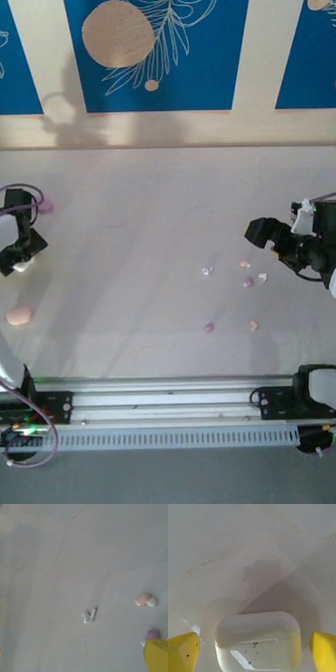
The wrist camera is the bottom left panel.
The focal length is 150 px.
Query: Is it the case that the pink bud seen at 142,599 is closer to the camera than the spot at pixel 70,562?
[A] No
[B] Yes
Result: [B]
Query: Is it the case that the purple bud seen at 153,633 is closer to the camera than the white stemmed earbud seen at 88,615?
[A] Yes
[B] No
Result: [A]
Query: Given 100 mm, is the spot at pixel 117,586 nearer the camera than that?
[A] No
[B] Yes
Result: [A]
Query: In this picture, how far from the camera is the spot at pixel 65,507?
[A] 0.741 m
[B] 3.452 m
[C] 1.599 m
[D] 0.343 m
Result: [D]
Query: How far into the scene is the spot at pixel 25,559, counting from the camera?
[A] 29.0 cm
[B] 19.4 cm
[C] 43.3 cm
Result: [C]
